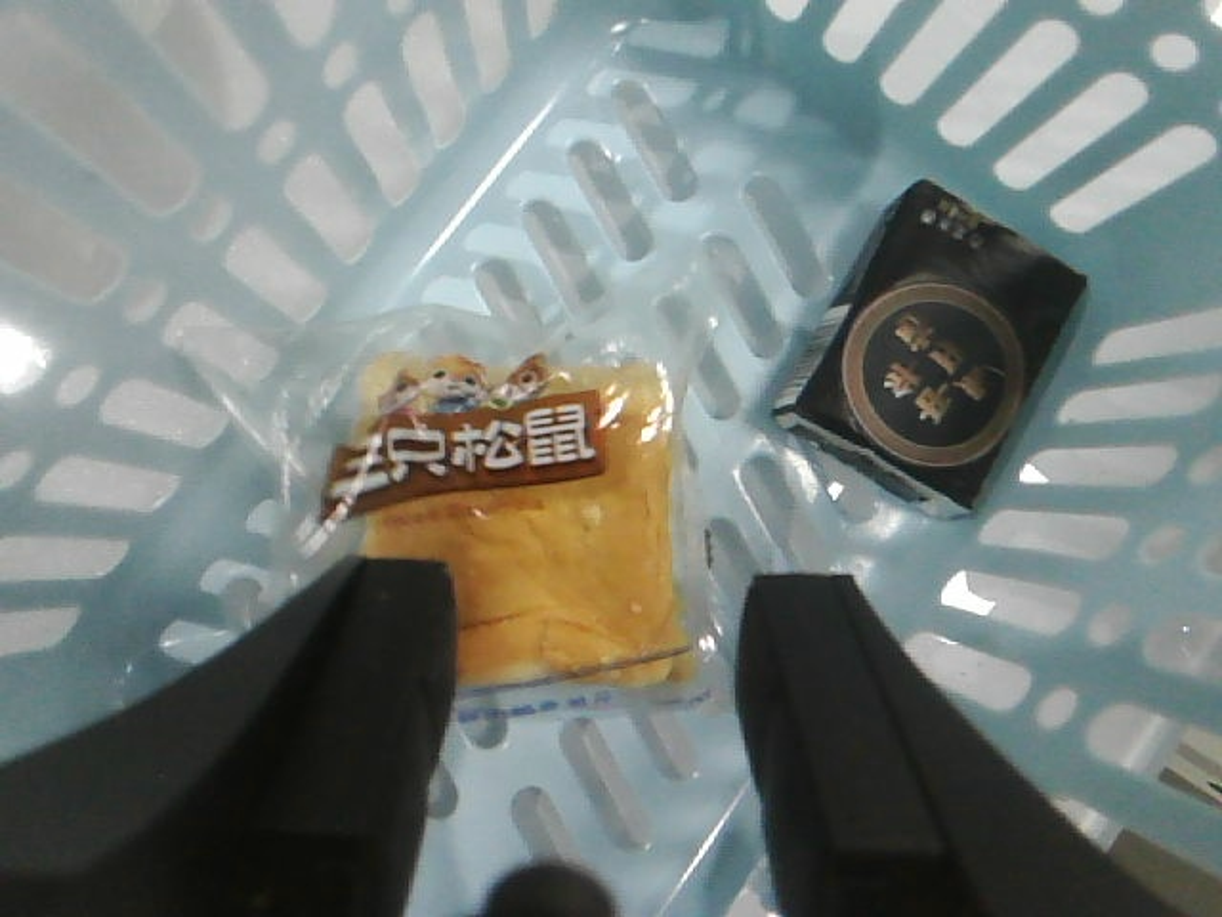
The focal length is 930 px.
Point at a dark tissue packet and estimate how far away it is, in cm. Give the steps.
Pixel: (923, 362)
Edge pixels: (864, 470), (1005, 228)
Apparent size = √((1005 - 864)² + (470 - 228)²) = 280 px
Real size ≈ 7.5 cm
Depth = focal length × real size / apparent size = 930 × 7.5 / 280 = 24.9 cm
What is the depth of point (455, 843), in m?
0.25
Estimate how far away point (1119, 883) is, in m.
0.07
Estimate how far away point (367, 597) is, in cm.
10.9
